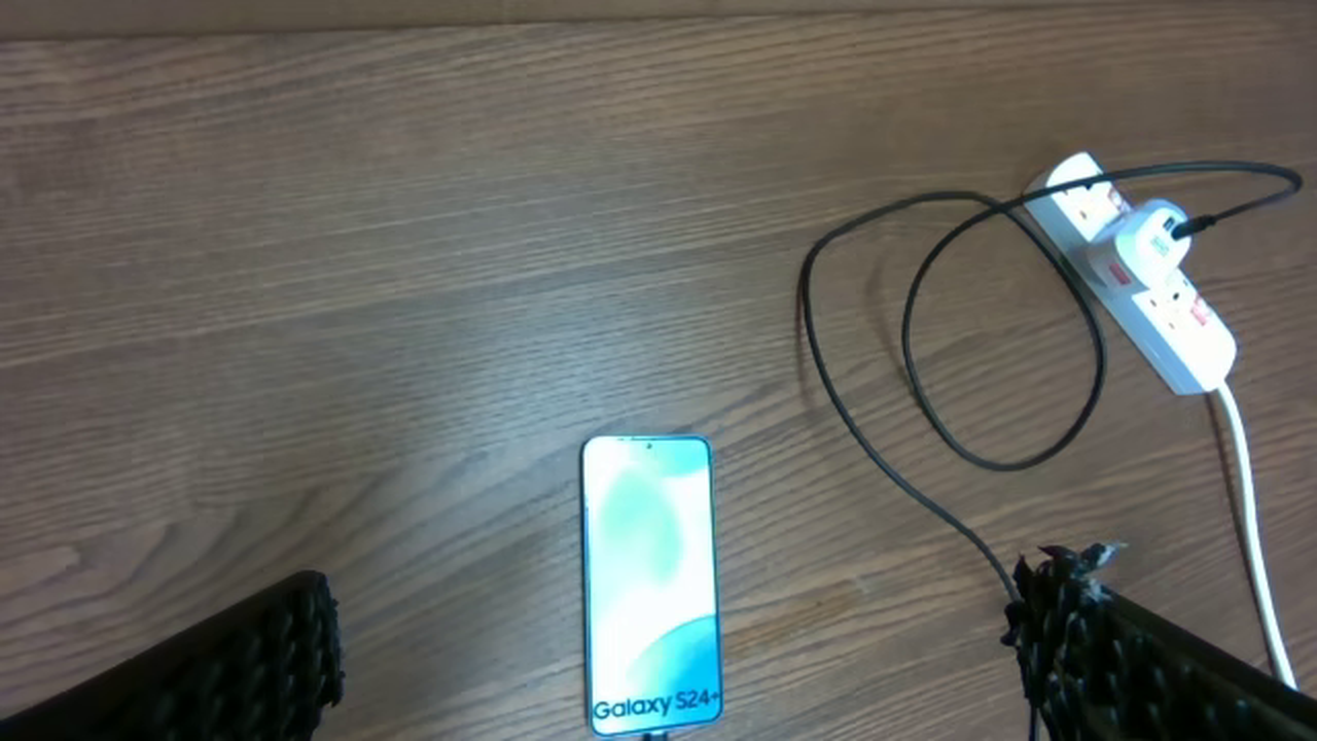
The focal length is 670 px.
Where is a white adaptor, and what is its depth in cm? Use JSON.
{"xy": [1118, 248], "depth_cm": 46.1}
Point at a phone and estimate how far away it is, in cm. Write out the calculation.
Pixel: (647, 474)
Opposite edges: (586, 587), (716, 583)
Size in the image = √((716 − 586)² + (587 − 583)²) = 130 px
Real size ≈ 7.4 cm
Distance = focal length × real size / size in the image = 670 × 7.4 / 130 = 38.1 cm
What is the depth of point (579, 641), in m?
0.362
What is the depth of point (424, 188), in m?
0.382
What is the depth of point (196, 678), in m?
0.065
